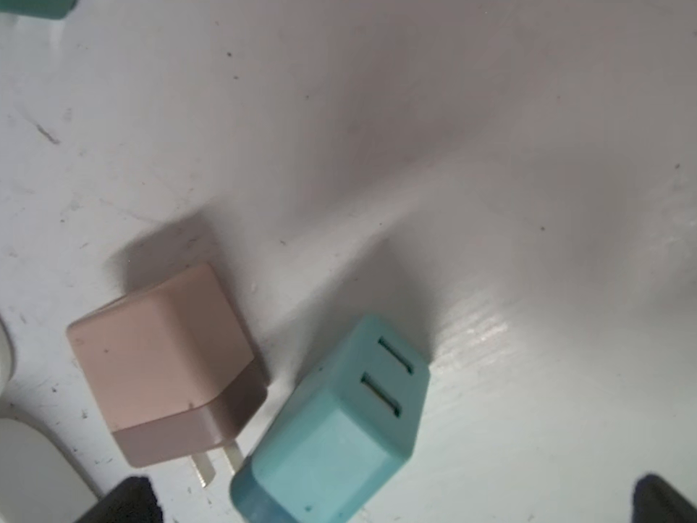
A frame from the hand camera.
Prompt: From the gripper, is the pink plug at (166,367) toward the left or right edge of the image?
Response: left

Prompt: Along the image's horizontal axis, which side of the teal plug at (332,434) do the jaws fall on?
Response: right

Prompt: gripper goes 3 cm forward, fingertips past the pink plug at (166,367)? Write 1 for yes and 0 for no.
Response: 0

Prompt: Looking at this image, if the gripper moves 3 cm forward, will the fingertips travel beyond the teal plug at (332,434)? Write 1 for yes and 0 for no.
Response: 1

